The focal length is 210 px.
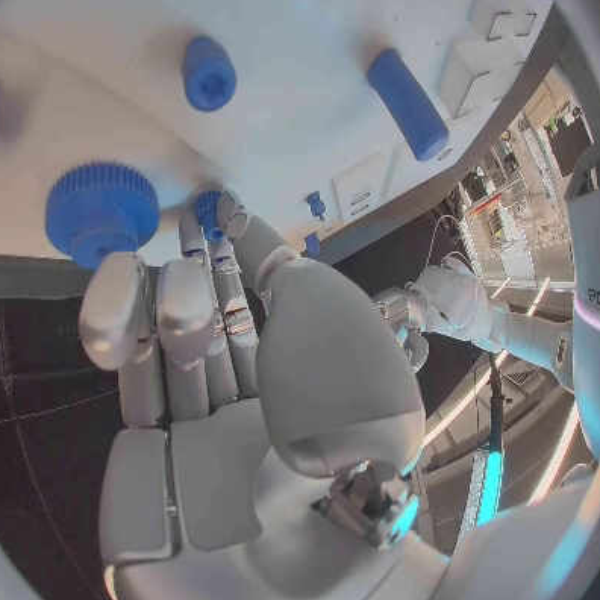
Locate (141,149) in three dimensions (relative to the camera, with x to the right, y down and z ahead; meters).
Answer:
(-0.065, -0.049, 0.058)

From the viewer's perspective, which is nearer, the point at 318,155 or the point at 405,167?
the point at 318,155

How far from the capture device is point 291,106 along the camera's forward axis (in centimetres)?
7.5

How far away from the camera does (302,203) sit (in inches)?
7.24

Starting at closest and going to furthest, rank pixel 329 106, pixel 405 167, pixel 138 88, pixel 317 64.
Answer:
1. pixel 138 88
2. pixel 317 64
3. pixel 329 106
4. pixel 405 167

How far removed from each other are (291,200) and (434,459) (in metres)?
3.75

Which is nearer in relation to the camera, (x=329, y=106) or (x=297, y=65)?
(x=297, y=65)

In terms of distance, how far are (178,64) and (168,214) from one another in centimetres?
8.4

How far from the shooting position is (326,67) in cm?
6.0

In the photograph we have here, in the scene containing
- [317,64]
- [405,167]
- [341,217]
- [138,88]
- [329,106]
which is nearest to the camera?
[138,88]

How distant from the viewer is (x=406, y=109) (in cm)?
6.3

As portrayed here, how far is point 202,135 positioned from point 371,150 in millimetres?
134

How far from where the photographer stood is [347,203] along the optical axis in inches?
8.42

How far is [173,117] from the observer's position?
0.179 feet

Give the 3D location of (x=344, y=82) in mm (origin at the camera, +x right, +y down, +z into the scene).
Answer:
(23, -78, 71)

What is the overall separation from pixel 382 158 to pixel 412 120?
0.11 metres

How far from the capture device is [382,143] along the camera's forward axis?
0.456 ft

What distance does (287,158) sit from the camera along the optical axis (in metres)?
0.11

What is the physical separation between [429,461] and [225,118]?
3749mm

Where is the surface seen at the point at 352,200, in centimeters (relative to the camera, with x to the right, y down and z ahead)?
(5.9, -8.6, 21.2)

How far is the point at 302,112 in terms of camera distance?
8.1 centimetres

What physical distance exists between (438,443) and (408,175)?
374.2 cm
